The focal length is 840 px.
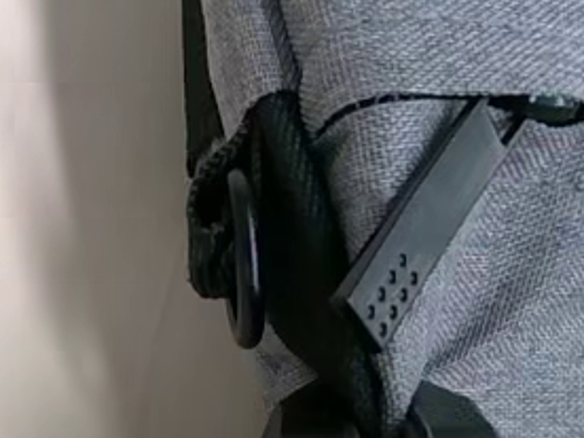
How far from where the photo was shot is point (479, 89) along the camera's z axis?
0.09 metres

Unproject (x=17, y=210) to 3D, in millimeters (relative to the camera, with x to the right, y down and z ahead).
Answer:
(-41, -1, 123)

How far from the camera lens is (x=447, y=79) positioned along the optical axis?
9.3 cm

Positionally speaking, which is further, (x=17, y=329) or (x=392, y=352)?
(x=17, y=329)

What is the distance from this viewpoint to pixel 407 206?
86mm

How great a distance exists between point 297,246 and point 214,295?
15mm

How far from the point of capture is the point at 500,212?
0.334 ft

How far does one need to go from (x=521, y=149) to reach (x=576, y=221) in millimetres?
12

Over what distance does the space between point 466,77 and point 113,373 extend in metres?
0.07

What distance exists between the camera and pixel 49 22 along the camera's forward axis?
0.439ft

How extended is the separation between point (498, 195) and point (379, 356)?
3.0cm

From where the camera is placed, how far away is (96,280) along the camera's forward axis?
4.88 inches

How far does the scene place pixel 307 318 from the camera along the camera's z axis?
8.6 centimetres

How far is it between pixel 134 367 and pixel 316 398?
46 millimetres

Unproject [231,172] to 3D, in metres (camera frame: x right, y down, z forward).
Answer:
(-0.007, -0.005, 0.094)

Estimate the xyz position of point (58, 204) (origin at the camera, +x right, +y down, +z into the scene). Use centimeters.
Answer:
(-3.5, -0.2, 12.6)

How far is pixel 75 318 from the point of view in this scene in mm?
121

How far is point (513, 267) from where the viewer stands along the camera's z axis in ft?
0.34

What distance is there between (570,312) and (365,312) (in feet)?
0.12
